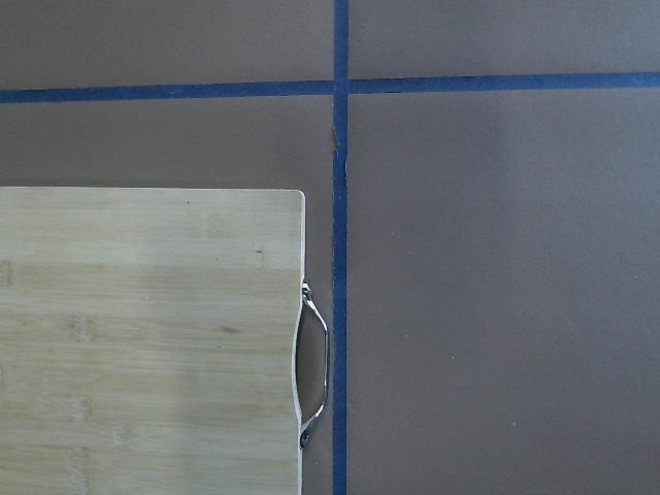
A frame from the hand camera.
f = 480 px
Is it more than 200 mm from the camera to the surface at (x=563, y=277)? yes
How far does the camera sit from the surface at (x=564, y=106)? 332 mm
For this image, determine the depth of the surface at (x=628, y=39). 328 mm
